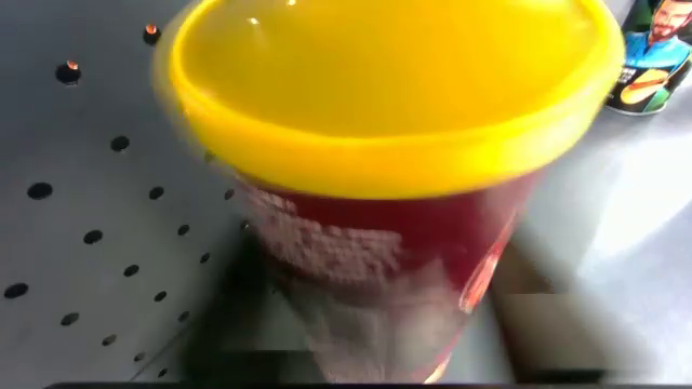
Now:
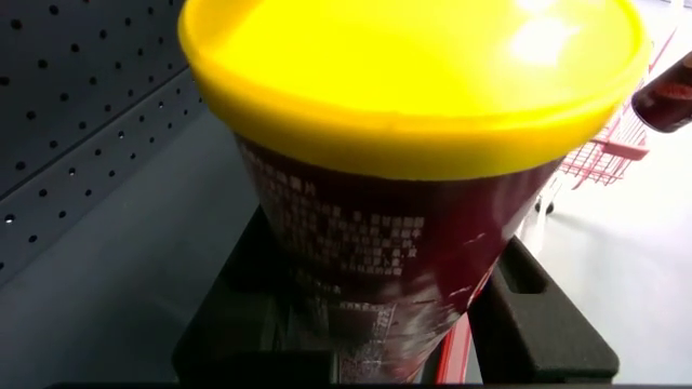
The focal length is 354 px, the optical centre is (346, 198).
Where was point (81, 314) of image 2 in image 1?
out of view
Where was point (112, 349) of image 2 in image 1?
out of view
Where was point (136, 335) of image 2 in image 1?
out of view
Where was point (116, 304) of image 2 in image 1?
out of view
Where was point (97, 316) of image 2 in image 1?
out of view
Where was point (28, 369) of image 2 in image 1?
out of view
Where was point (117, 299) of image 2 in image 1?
out of view
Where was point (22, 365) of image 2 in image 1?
out of view
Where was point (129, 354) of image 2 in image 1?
out of view
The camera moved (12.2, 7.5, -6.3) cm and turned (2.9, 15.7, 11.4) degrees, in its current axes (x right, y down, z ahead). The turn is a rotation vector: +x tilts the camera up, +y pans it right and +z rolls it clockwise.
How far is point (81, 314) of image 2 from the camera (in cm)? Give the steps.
Same point in image 1: out of view, so can't triangulate
Depth by eye: about 24.7 cm
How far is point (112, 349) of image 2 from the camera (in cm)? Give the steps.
Same point in image 1: out of view, so can't triangulate
Depth by eye: about 23.3 cm
